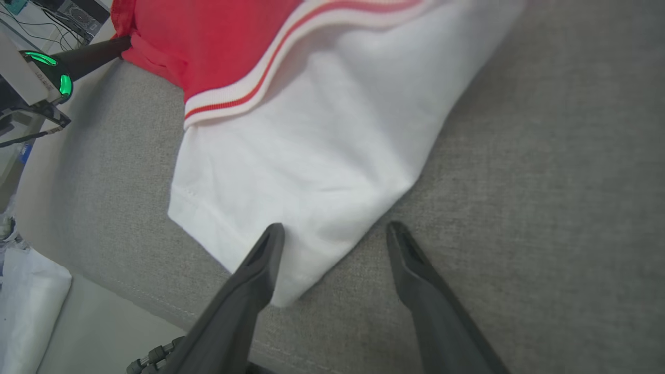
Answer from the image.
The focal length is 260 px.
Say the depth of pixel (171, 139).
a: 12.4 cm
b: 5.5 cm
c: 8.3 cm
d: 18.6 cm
d

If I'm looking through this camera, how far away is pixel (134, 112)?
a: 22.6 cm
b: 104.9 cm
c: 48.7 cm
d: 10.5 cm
a

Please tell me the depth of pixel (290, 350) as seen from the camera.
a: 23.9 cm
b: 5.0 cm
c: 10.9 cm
c

